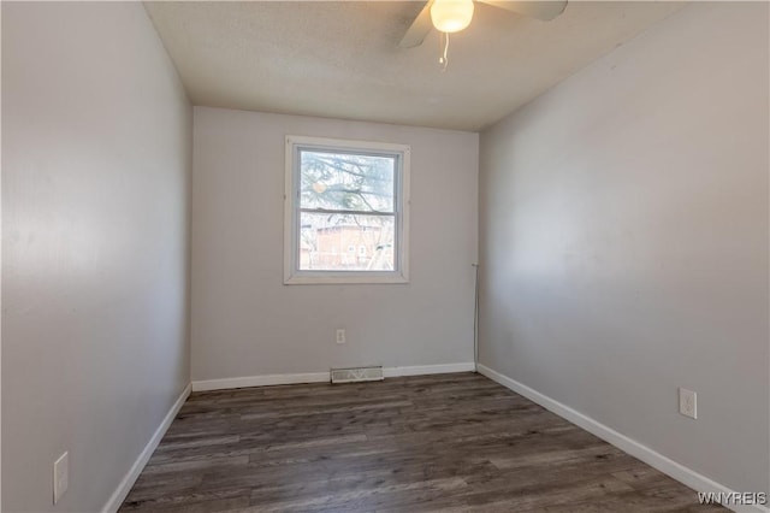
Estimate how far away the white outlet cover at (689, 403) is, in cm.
181.4
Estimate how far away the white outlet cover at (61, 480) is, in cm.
117.3
